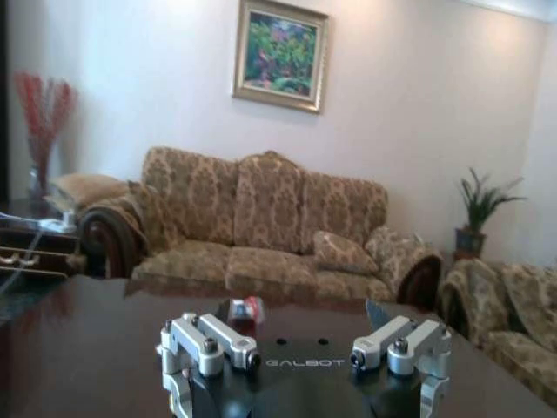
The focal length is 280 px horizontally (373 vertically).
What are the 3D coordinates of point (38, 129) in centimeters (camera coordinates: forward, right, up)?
(224.5, -194.5, 50.7)

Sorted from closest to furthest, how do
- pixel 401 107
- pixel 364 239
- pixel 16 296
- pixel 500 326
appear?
1. pixel 500 326
2. pixel 16 296
3. pixel 364 239
4. pixel 401 107

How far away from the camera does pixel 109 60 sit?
2.454 meters

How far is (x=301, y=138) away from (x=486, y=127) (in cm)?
195.6

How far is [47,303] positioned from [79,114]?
1942mm

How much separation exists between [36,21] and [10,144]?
0.813 metres

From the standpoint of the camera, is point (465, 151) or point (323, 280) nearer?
point (323, 280)

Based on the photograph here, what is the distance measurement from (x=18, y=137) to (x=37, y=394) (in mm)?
2548

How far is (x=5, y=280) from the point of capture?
5.566ft

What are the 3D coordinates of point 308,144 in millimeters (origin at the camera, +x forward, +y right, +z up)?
(2760, 260, 509)

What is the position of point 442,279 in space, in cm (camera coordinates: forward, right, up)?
(195.0, 111.1, -33.8)

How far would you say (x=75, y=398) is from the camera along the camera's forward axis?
2.221ft

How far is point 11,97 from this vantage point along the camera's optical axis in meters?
2.381

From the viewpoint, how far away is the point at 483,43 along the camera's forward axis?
9.377 feet

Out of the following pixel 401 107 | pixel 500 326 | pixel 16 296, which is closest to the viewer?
pixel 500 326

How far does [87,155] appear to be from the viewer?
2.494m

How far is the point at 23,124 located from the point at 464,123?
13.553 feet

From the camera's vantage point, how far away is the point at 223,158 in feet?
8.042

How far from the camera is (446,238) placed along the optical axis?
2.993m

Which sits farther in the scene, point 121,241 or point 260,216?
point 260,216

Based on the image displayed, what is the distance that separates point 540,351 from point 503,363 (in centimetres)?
16.1

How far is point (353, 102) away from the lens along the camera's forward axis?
2.768 m

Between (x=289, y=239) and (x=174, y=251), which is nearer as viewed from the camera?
(x=174, y=251)
